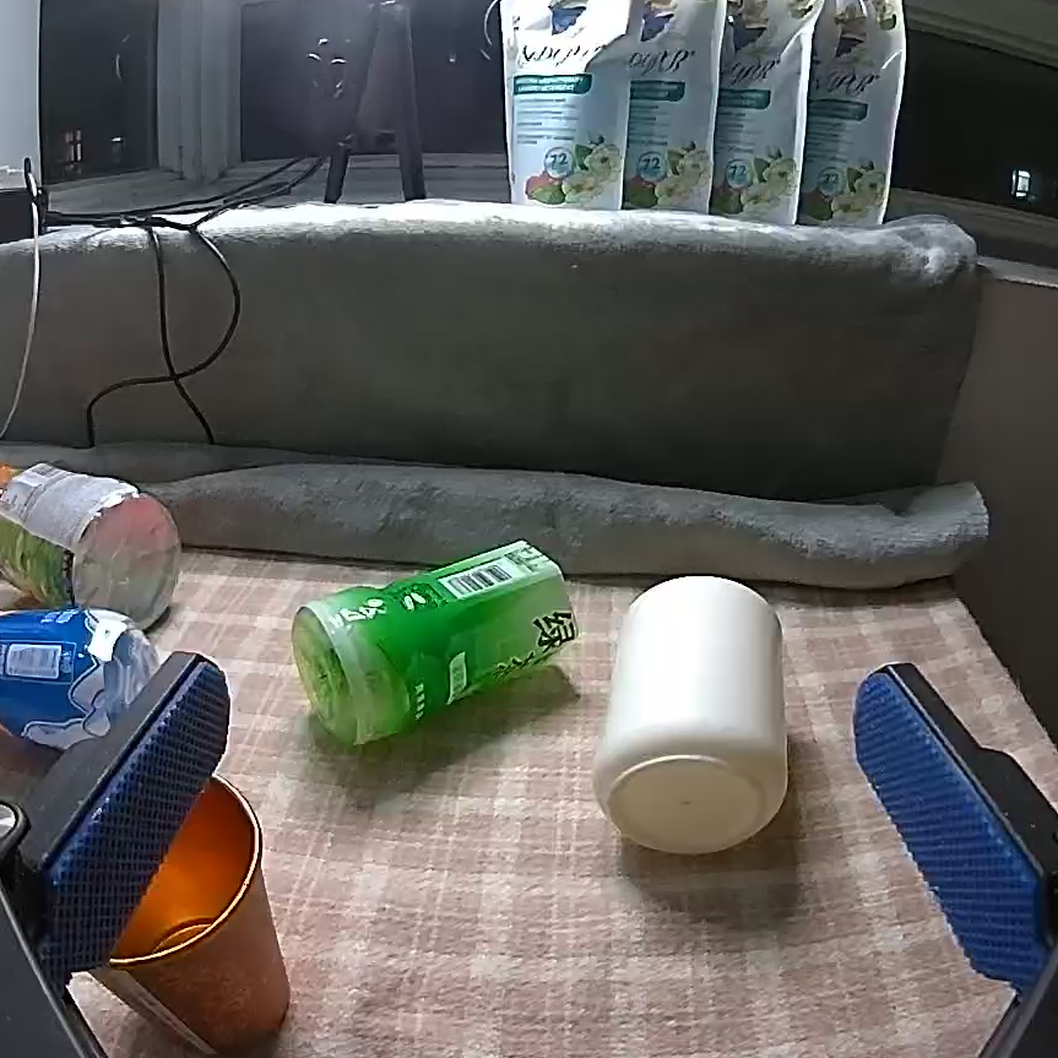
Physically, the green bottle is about 5.0 inches in length.
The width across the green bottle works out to 2.3 inches.
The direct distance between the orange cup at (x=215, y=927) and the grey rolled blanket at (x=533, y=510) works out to 12.1 inches.
